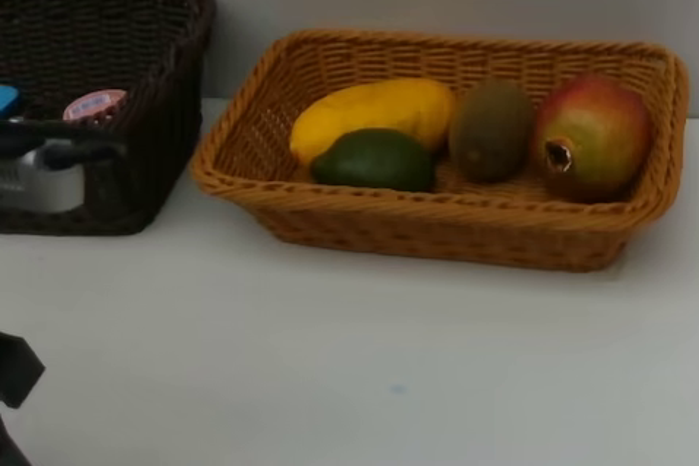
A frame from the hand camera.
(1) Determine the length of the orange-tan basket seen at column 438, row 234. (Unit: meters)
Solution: 0.299
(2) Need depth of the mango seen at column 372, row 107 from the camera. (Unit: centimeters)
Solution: 60.8
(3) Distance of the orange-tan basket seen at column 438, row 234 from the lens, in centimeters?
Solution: 54.6
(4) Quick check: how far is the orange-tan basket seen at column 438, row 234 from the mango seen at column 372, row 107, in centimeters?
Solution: 12.3
